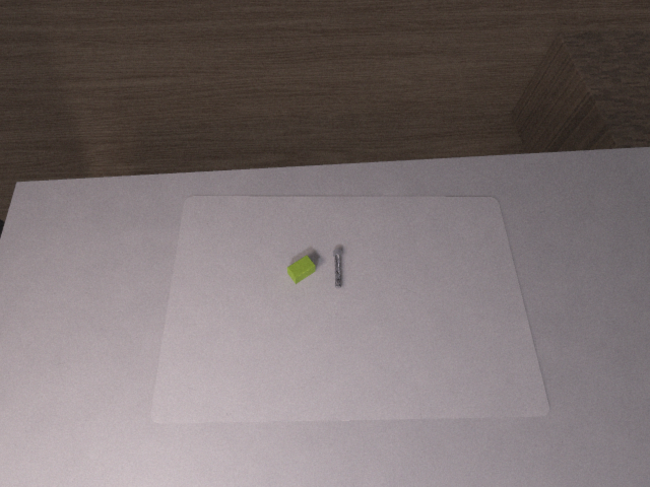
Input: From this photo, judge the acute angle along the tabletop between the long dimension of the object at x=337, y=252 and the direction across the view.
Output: About 90 degrees
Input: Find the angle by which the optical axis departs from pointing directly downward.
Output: About 27 degrees
